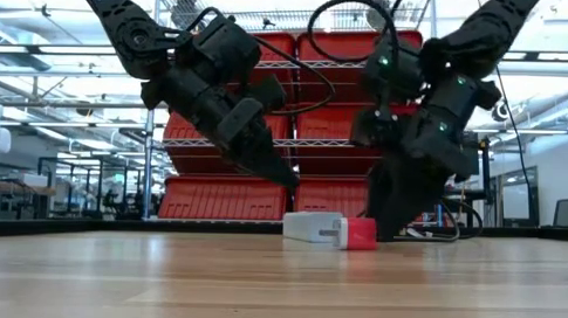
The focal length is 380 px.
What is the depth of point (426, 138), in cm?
32.7
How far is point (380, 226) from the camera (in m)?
0.374
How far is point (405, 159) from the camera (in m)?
0.390
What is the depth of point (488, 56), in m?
0.408
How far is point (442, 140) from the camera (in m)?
0.328
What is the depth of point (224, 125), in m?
0.379
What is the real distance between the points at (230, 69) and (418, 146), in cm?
26.8
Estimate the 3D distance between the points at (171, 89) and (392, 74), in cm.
25.7
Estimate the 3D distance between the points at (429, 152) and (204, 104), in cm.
26.4
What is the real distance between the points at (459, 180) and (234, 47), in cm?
31.0
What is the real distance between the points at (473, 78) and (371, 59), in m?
0.112
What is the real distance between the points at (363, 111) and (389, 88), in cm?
6.8
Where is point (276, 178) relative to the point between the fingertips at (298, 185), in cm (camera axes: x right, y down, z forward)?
-2.5, -0.9, -1.2
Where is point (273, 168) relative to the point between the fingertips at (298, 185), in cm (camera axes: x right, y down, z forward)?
-2.9, -2.0, -1.4
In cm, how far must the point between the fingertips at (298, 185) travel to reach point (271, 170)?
3.9
